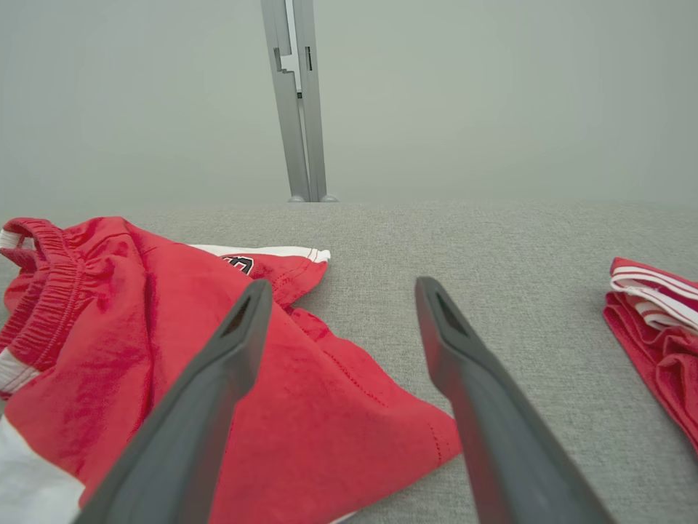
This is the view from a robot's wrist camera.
Between the pale wall at 518,87 and the point at 550,278, the one that comes first in depth is the point at 550,278.
The camera sees the point at 10,481 at a depth of 5.8 inches.
The z-distance from the camera to the grey metal post at 290,102 is 24.7 inches.
Seen from the camera, the point at 510,121 lies at a depth of 24.4 inches.
Out of the point at 474,42 and the point at 97,122, the one further from the camera is the point at 97,122.
The estimated depth of the point at 300,280 from the camera is 9.3 inches.
The direct distance between the grey metal post at 290,102 and the pale wall at 518,87 works out to 14.9 inches.
The estimated depth of the point at 9,465 from the camera is 5.8 inches.
